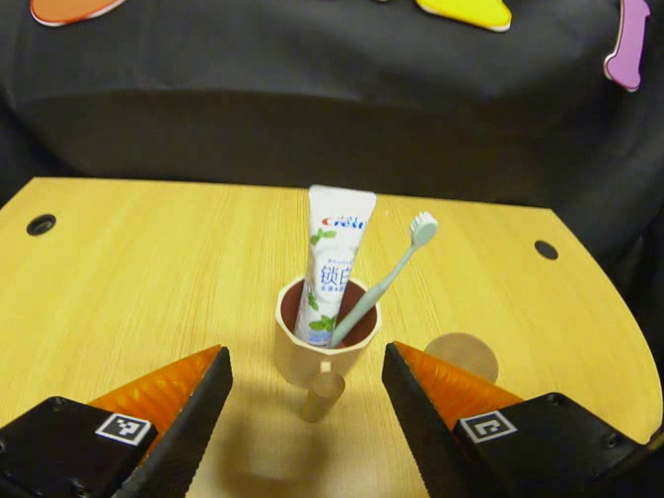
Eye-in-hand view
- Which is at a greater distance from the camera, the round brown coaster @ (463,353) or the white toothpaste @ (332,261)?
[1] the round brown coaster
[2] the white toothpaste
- [1]
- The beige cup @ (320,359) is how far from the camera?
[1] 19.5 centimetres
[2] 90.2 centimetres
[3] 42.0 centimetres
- [1]
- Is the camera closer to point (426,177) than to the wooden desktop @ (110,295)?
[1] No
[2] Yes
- [1]
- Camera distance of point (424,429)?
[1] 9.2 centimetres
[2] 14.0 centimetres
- [1]
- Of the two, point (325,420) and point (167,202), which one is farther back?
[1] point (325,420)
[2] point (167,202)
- [2]
